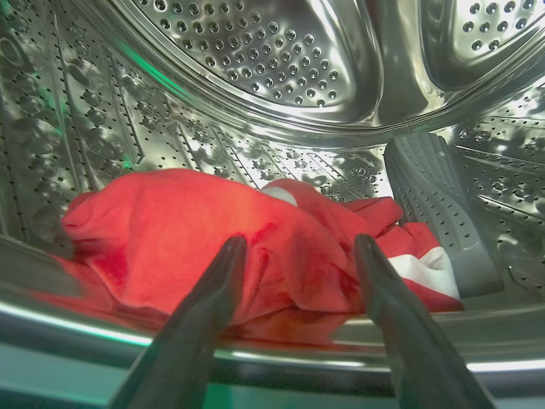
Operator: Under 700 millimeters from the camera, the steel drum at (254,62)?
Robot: Yes
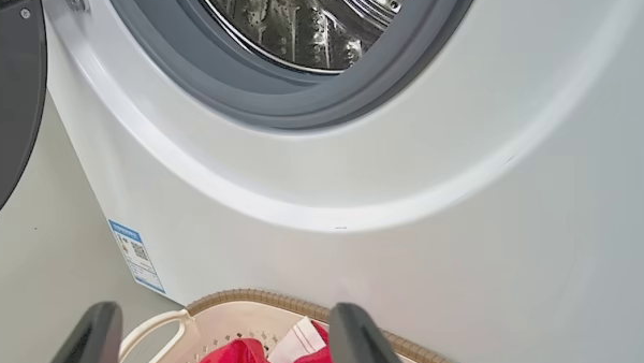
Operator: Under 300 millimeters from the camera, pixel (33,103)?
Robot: No
